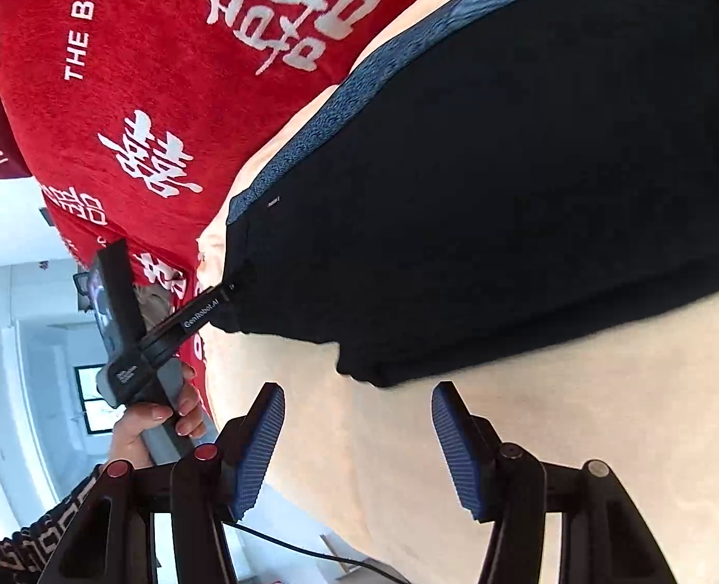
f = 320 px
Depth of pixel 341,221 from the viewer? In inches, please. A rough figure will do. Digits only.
9
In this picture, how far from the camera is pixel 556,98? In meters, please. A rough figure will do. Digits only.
0.10
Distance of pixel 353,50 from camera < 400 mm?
Yes
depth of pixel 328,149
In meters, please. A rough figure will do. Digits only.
0.25
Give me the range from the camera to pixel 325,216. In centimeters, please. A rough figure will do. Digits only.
25
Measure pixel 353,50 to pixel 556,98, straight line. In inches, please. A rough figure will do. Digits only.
9
